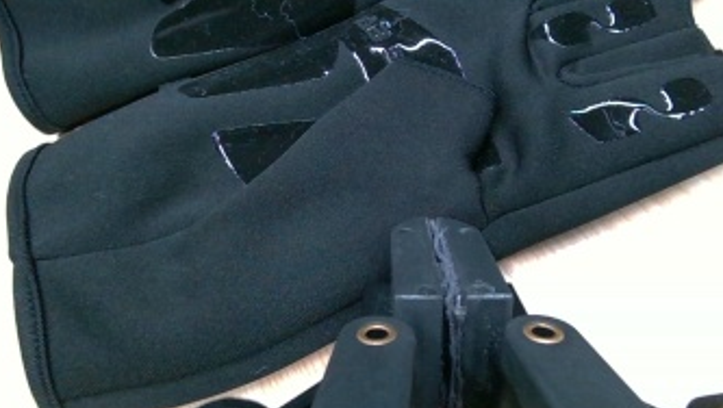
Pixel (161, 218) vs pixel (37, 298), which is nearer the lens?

pixel (37, 298)

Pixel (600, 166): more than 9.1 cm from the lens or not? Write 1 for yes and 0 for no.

1

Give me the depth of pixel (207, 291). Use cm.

about 11.5 cm

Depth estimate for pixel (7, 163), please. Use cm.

about 17.3 cm

